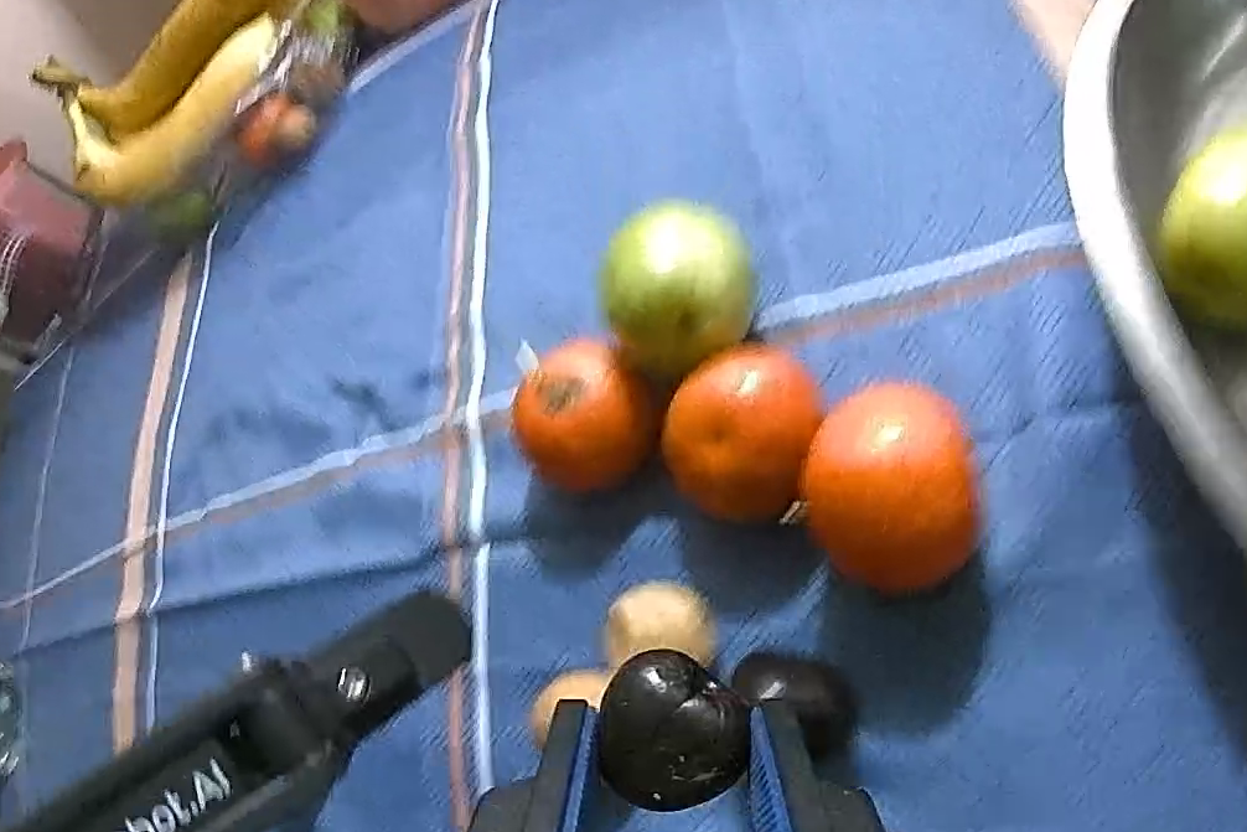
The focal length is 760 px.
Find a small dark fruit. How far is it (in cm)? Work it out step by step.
Position in the image: (671, 740)
Edge pixels: (672, 650), (672, 810)
Size in pixels = 810 - 650 = 160 px
Physical size: about 2.6 cm
Distance = focal length * physical size / size in pixels = 760 * 2.6 / 160 = 12.3 cm
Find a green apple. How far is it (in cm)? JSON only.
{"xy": [678, 282], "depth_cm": 15.5}
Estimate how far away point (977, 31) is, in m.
0.17
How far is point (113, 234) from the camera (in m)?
0.48
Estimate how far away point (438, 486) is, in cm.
21.8
